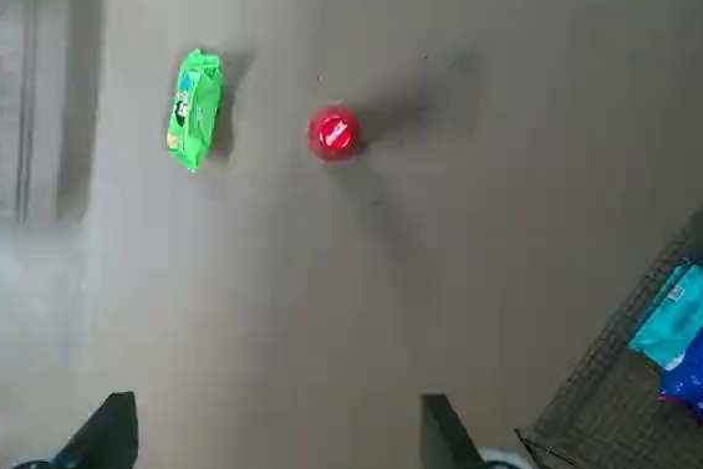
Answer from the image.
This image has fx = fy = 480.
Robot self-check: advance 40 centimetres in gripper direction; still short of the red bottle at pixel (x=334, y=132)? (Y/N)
N.
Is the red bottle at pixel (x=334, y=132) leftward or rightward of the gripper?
right
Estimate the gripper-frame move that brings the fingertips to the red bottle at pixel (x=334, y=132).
2.7 centimetres to the right, then 10.4 centimetres up, then 23.4 centimetres forward.
